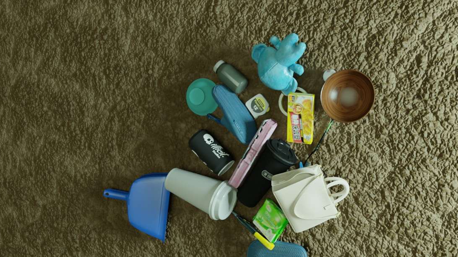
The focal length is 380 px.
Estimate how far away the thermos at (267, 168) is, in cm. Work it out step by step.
Edge pixels: (289, 145), (237, 199)
Actual size across the view ≈ 23.0 cm
Size in pixels = sqrt((289 - 237)^2 + (199 - 145)^2) = 75 px
Distance from the camera = focal length * actual size / size in pixels = 380 * 23.0 / 75 = 116.5 cm
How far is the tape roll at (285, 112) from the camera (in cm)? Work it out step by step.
Edge pixels: (303, 88), (281, 112)
Actual size across the view ≈ 9.7 cm
Size in pixels = sqrt((303 - 281)^2 + (112 - 88)^2) = 33 px
Distance from the camera = focal length * actual size / size in pixels = 380 * 9.7 / 33 = 111.7 cm
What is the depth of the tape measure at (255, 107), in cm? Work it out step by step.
Edge pixels: (252, 97), (264, 114)
Actual size across the view ≈ 6.4 cm
Size in pixels = sqrt((264 - 252)^2 + (114 - 97)^2) = 21 px
Distance from the camera = focal length * actual size / size in pixels = 380 * 6.4 / 21 = 115.8 cm
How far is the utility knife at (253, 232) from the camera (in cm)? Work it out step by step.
Edge pixels: (232, 212), (273, 248)
Actual size across the view ≈ 17.3 cm
Size in pixels = sqrt((273 - 232)^2 + (248 - 212)^2) = 55 px
Distance from the camera = focal length * actual size / size in pixels = 380 * 17.3 / 55 = 119.5 cm
